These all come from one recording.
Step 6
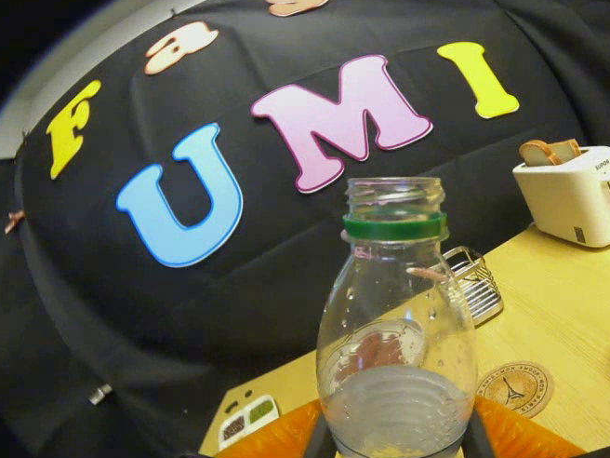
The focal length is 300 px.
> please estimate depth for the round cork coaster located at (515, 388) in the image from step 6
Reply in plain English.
The picture puts the round cork coaster located at (515, 388) in the image from step 6 at a depth of 19.9 centimeters.
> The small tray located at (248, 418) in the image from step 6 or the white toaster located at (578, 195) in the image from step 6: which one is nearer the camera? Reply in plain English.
Of the small tray located at (248, 418) in the image from step 6 and the white toaster located at (578, 195) in the image from step 6, the lower depth value goes to the white toaster.
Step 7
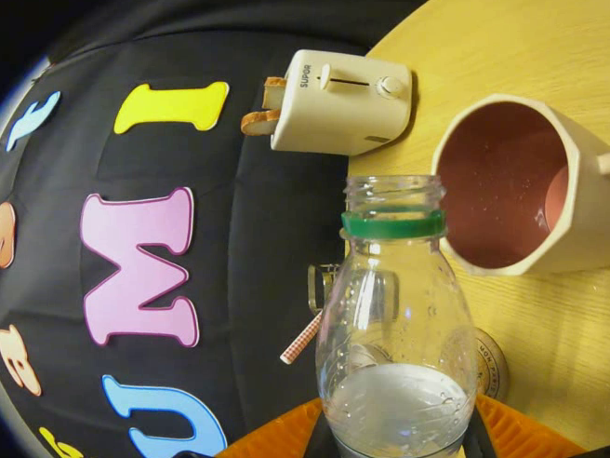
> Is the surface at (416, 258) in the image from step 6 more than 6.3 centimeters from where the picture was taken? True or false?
true
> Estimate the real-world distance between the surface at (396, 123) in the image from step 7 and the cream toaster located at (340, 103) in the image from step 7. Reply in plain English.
The surface at (396, 123) in the image from step 7 and the cream toaster located at (340, 103) in the image from step 7 sit about 7.5 centimeters from each other.
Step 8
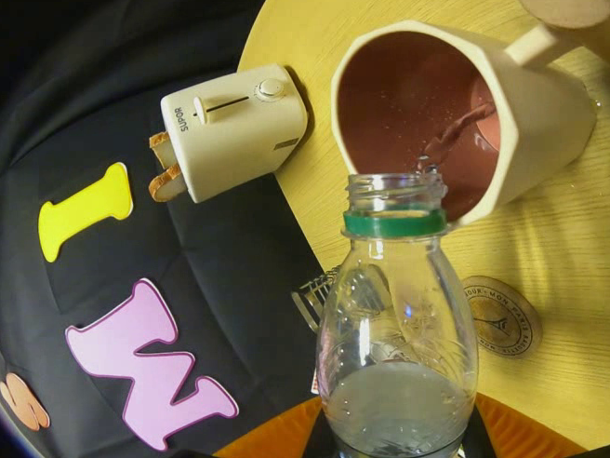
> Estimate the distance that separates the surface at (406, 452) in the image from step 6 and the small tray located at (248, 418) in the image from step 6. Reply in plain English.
From the surface at (406, 452) in the image from step 6 to the small tray located at (248, 418) in the image from step 6 it is 46.5 centimeters.
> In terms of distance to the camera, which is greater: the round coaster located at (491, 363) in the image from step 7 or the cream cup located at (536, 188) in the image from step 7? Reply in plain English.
Between the round coaster located at (491, 363) in the image from step 7 and the cream cup located at (536, 188) in the image from step 7, the more distant from the lens is the round coaster.
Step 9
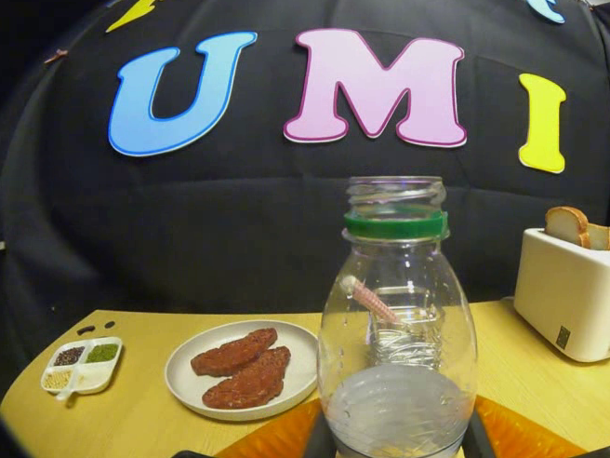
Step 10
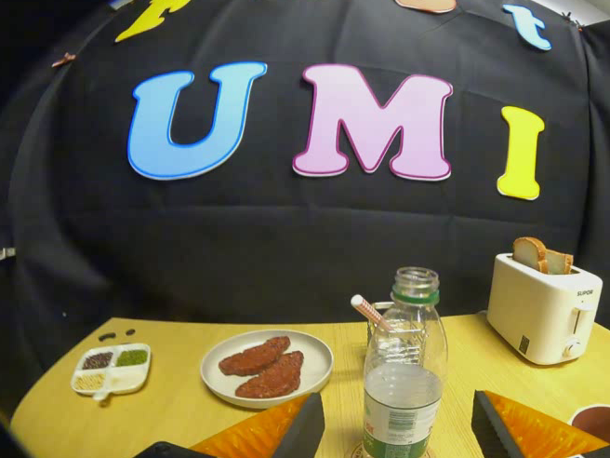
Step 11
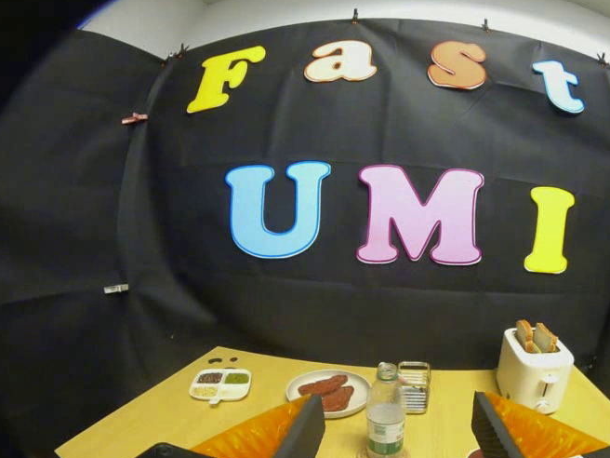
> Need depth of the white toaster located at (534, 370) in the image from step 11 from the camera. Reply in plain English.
The distance from the camera to the white toaster located at (534, 370) in the image from step 11 is 38.0 centimeters.
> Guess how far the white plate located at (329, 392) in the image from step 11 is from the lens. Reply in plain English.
The distance between the lens and the white plate located at (329, 392) in the image from step 11 is 60.4 centimeters.
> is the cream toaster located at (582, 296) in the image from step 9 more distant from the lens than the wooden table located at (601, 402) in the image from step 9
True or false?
true
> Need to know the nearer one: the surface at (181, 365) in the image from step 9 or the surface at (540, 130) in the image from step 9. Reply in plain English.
Weighing the surface at (181, 365) in the image from step 9 against the surface at (540, 130) in the image from step 9 for camera distance, the nearer is the surface at (181, 365) in the image from step 9.
